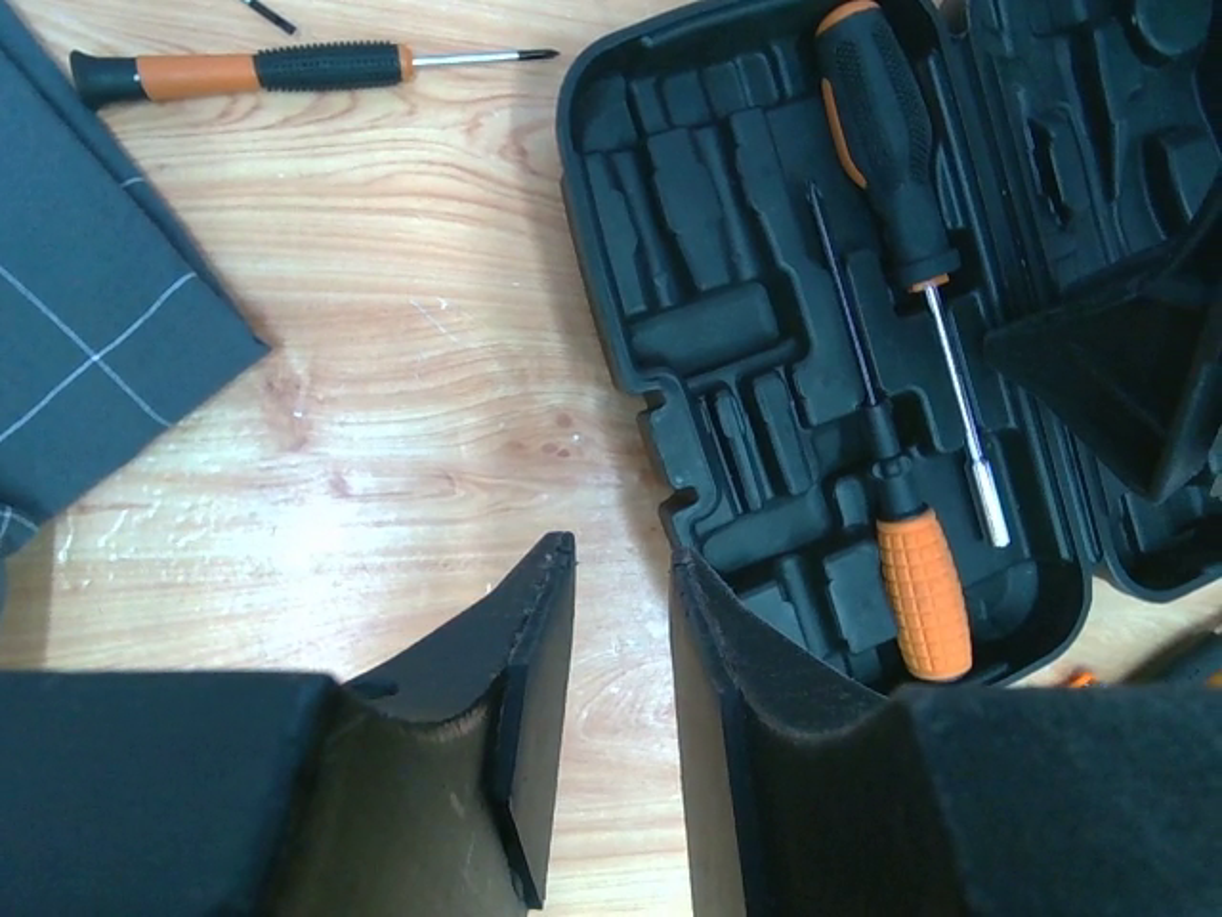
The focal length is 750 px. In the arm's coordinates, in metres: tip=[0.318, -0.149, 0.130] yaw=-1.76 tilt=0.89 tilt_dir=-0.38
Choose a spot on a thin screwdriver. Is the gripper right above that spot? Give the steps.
Thin screwdriver: pixel (350, 65)
Where the gripper would land: (548, 514)
Error right in the picture ≈ -0.067 m
Error up in the picture ≈ 0.140 m
Picture right, in the arm's axes = (cos(yaw), sin(yaw)) = (cos(-1.76), sin(-1.76)) = (-0.188, -0.982)
Picture up, in the arm's axes = (-sin(yaw), cos(yaw)) = (0.982, -0.188)
Move = error right · picture right + error up · picture up = -0.067 · (-0.188, -0.982) + 0.140 · (0.982, -0.188) = (0.150, 0.039) m
New position = tip + move = (0.318, -0.149) + (0.150, 0.039) = (0.468, -0.110) m
Length of the move = √(0.150² + 0.039²) = 0.155 m
Lined up (within 0.02 m)? 0.155 ≥ 0.02, so no
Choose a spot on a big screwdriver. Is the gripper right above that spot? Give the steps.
Big screwdriver: pixel (871, 94)
Where the gripper would land: (548, 514)
Error right in the picture ≈ 0.098 m
Error up in the picture ≈ 0.142 m
Picture right, in the arm's axes = (cos(yaw), sin(yaw)) = (cos(-1.76), sin(-1.76)) = (-0.188, -0.982)
Picture up, in the arm's axes = (-sin(yaw), cos(yaw)) = (0.982, -0.188)
Move = error right · picture right + error up · picture up = 0.098 · (-0.188, -0.982) + 0.142 · (0.982, -0.188) = (0.121, -0.123) m
New position = tip + move = (0.318, -0.149) + (0.121, -0.123) = (0.439, -0.272) m
Length of the move = √(0.121² + (-0.123)²) = 0.173 m
Lined up (within 0.02 m)? 0.173 ≥ 0.02, so no
